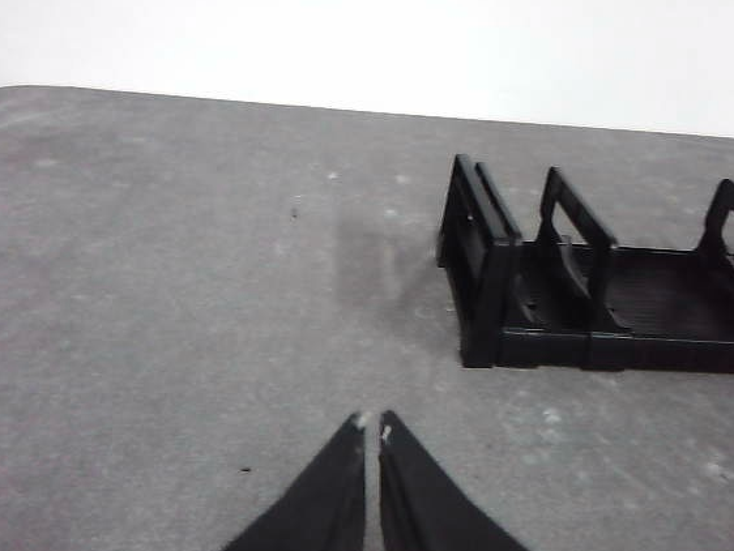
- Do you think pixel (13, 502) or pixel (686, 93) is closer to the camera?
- Pixel (13, 502).
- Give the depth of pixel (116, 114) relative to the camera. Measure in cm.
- Around 62.5 cm.
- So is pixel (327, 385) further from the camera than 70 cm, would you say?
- No.
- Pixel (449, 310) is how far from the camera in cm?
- Around 37.0 cm.
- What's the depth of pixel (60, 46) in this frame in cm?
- Around 66.6 cm.
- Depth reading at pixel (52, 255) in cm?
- Around 38.5 cm.
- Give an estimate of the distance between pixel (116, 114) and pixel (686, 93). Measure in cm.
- Around 65.4 cm.
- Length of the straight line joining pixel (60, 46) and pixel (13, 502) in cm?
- Around 58.7 cm.
